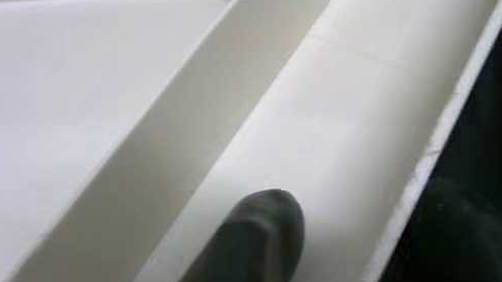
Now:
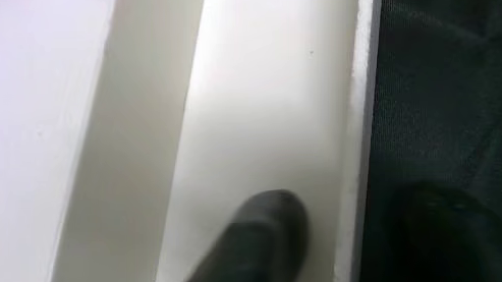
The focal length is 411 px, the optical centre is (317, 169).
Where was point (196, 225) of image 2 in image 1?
out of view
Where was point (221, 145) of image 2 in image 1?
out of view
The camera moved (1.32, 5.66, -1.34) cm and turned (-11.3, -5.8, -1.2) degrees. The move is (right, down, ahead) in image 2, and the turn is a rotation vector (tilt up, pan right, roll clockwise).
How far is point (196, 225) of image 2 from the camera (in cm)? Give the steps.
Match in image 1: out of view, so can't triangulate
Estimated depth ≈ 12.4 cm
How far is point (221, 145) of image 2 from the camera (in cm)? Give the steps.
Match in image 1: out of view, so can't triangulate
Estimated depth ≈ 12.9 cm
